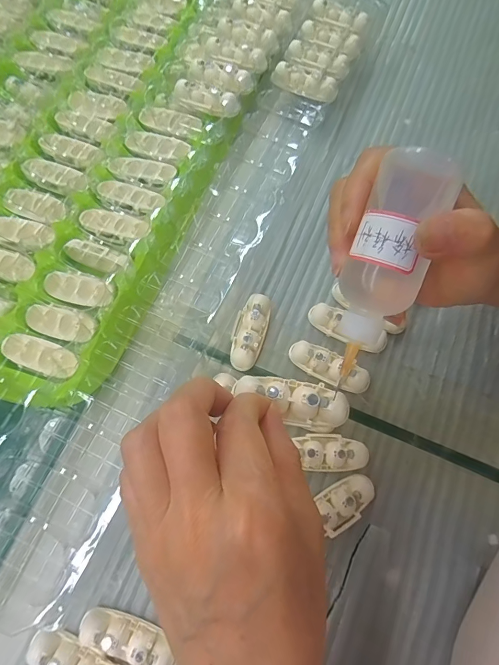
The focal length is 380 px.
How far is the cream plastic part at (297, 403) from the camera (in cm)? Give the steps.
Opposite edges: (233, 384), (348, 416)
Actual size ≈ 6.5 cm
Size in pixels = √((348 - 233)² + (416 - 384)²) = 119 px
Distance from the camera = focal length · actual size / size in pixels = 380 · 6.5 / 119 = 20.8 cm
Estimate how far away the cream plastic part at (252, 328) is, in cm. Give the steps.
Opposite edges: (262, 294), (238, 371)
Actual size ≈ 6.5 cm
Size in pixels = √((262 - 238)² + (371 - 294)²) = 81 px
Distance from the camera = focal length · actual size / size in pixels = 380 · 6.5 / 81 = 30.5 cm
